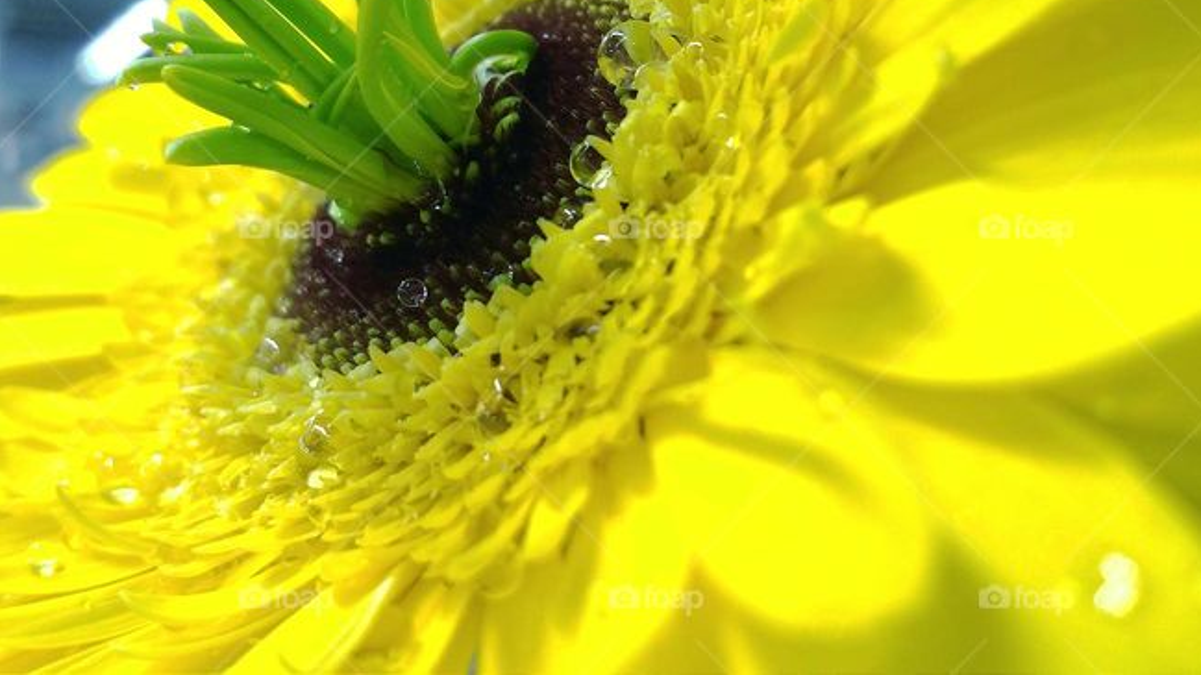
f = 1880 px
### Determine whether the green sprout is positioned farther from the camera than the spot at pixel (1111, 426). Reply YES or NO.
YES

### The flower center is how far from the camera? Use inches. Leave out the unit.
3.0

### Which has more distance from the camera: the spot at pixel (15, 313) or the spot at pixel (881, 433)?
spot at pixel (15, 313)

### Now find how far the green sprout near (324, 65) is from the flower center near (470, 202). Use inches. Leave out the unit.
0.3

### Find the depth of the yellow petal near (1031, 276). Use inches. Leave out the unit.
2.1

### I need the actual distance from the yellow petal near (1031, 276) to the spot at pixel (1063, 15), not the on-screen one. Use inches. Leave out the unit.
0.4

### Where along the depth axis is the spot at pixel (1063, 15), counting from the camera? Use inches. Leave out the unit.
2.4

